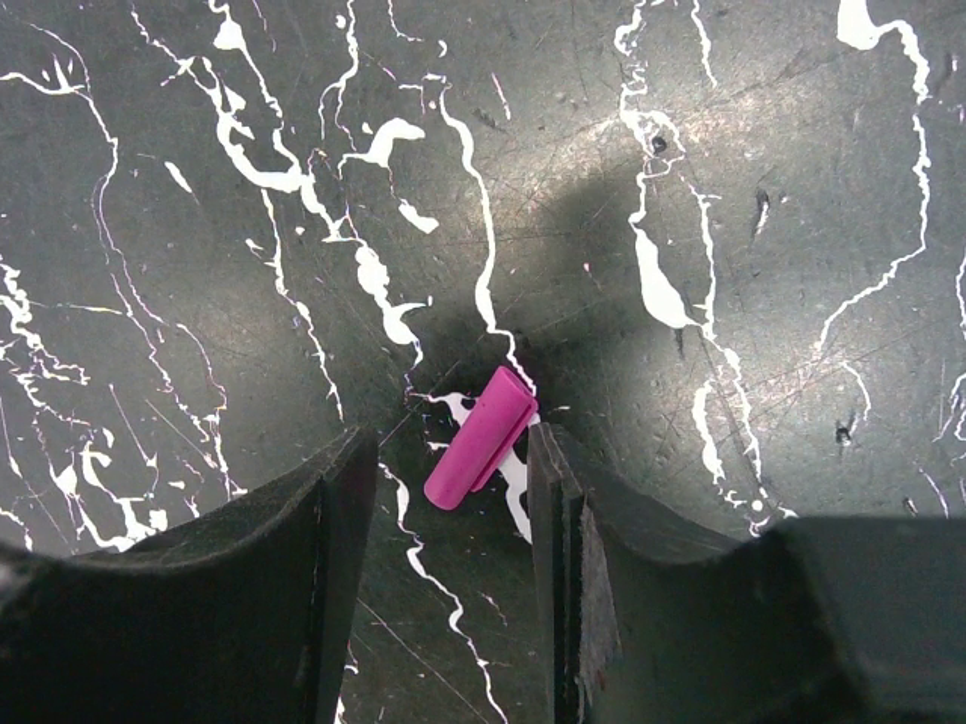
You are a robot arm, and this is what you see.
fingertip-to-small magenta-purple pen cap at 504,408 distance ... 1.5 centimeters.
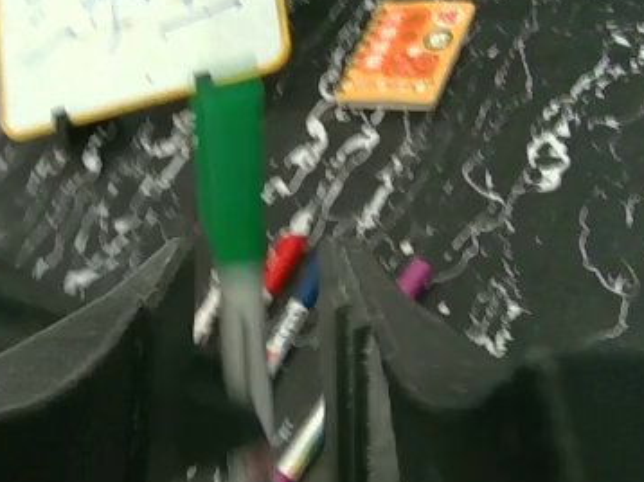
fingertip-to-small green pen cap at 229,108 distance ... 3.2 centimeters.
